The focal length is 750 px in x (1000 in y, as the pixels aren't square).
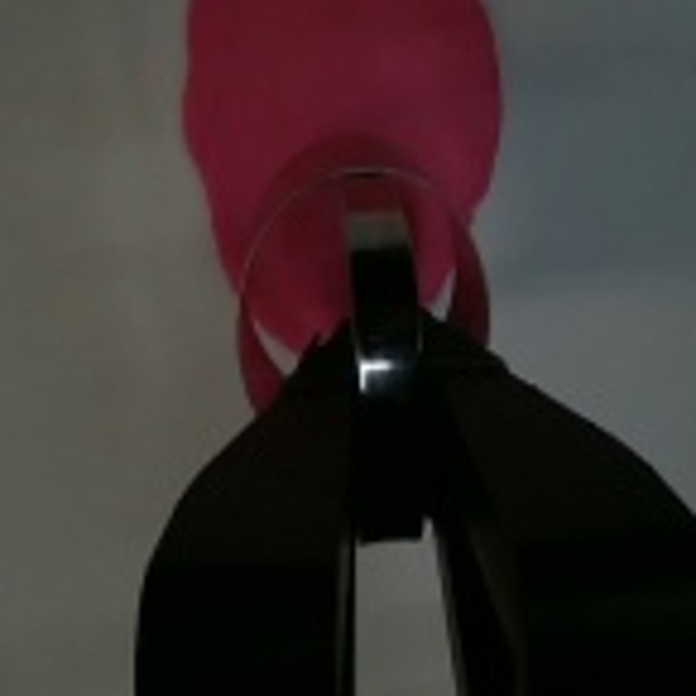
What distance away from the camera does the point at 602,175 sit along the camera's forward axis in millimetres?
219

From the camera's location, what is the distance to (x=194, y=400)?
22.9 cm

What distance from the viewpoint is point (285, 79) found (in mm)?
200

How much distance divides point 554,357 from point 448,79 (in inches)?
2.96

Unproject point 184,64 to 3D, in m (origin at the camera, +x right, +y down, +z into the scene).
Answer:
(-0.044, -0.057, 0.199)

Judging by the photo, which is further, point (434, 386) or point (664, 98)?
point (664, 98)

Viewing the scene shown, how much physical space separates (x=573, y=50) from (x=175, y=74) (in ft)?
0.36

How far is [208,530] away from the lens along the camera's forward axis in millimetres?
80

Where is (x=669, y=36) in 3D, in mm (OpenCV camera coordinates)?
(91, -66, 208)

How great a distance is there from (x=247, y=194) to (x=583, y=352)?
0.11 metres

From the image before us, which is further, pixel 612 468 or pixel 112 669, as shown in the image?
pixel 112 669

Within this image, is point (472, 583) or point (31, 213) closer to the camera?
point (472, 583)

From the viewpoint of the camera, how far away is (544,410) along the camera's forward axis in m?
0.10

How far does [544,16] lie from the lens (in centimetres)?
20.4

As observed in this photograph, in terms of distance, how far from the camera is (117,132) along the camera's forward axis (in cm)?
20.4

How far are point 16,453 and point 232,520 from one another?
172mm

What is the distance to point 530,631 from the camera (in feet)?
0.24

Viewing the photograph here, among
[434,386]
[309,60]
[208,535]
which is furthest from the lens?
[309,60]

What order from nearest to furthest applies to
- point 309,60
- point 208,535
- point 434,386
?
point 208,535 < point 434,386 < point 309,60

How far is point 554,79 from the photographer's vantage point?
0.686 ft

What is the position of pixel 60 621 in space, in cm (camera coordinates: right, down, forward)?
(-9.4, 6.6, 24.9)

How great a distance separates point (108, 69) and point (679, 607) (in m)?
0.17

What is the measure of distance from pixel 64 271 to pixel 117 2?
0.06 meters
